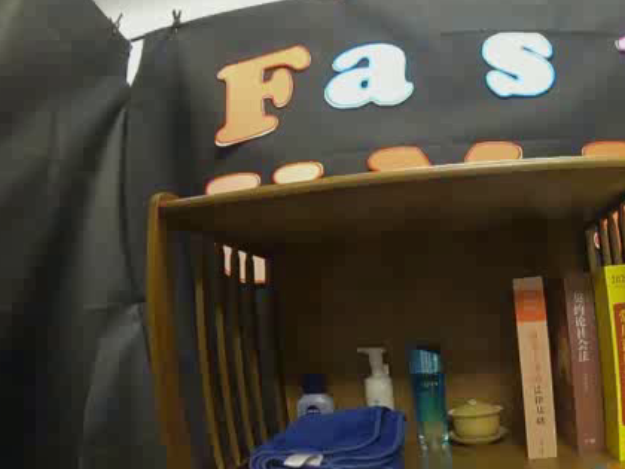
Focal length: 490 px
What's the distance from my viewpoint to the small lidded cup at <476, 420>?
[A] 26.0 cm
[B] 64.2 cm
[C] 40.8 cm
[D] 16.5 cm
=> B
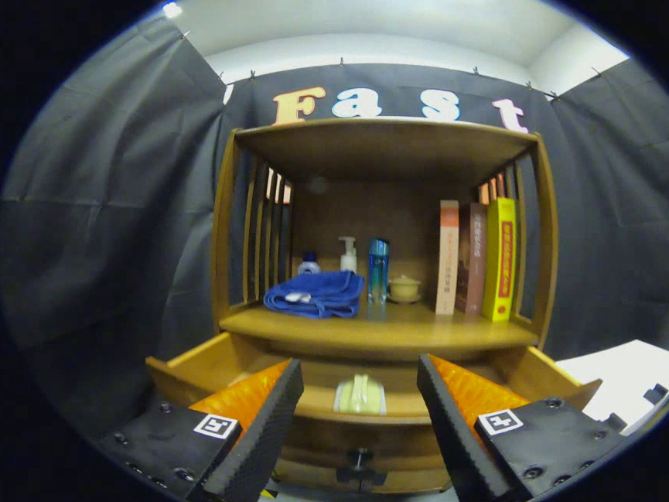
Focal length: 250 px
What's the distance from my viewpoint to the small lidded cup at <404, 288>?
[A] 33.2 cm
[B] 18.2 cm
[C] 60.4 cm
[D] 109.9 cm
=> C
